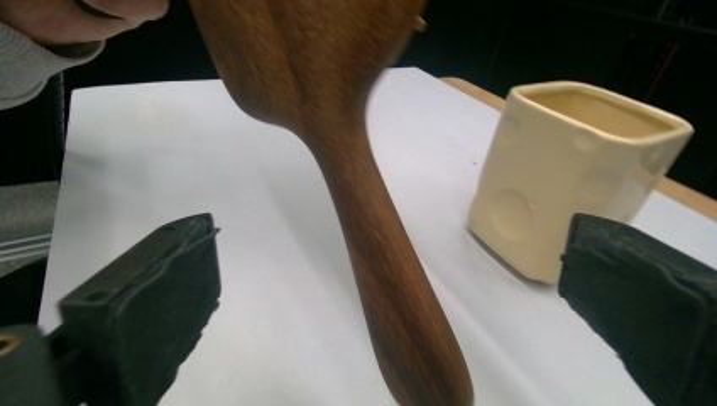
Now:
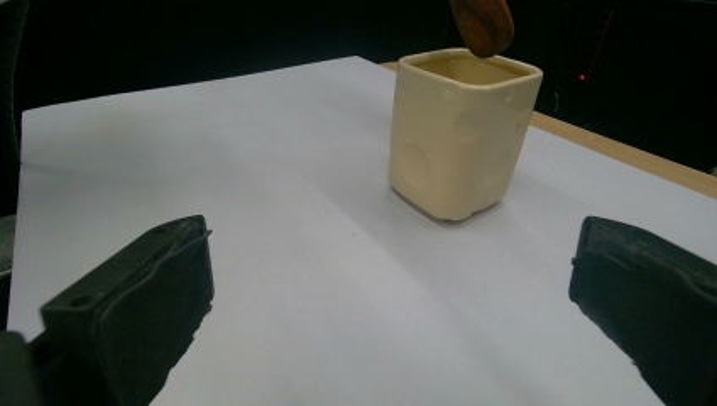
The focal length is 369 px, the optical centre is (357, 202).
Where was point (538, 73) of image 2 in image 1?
[687, 128]
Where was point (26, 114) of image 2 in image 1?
[76, 92]
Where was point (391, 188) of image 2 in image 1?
[468, 230]
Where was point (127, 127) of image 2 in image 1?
[178, 120]
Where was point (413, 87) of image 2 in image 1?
[529, 125]
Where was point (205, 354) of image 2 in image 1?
out of view
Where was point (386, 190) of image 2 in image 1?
[461, 231]
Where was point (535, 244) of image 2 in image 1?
hidden
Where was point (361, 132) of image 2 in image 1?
[427, 156]
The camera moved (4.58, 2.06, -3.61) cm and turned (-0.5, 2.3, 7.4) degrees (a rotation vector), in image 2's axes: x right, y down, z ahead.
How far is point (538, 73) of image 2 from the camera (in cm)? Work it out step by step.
Same point in image 1: (687, 128)
Lens distortion: small
Without the rotation = (687, 128) rotated by (0.5, -2.3, -7.4) degrees = (650, 88)
Disparity in x = 650 − 538 = 112 px
Pixels from centre = 650 − 357 = 293 px
Depth = (focal length × move right − pixels from centre × move ahead) ÷ disparity = (369 × 4.58 − 293 × (-3.61)) ÷ 112 = (1690.02 − (-1057.73)) ÷ 112 = 2747.75 ÷ 112 = 24.5 cm
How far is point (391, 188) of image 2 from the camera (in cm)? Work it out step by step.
Same point in image 1: (468, 230)
Lens distortion: small
Without the rotation = (468, 230) rotated by (0.5, -2.3, -7.4) degrees = (454, 213)
Disparity in x = 454 − 391 = 63 px
Pixels from centre = 454 − 357 = 97 px
Depth = (focal length × move right − pixels from centre × move ahead) ÷ disparity = (369 × 4.58 − 97 × (-3.61)) ÷ 63 = (1690.02 − (-350.17)) ÷ 63 = 2040.19 ÷ 63 = 32.4 cm
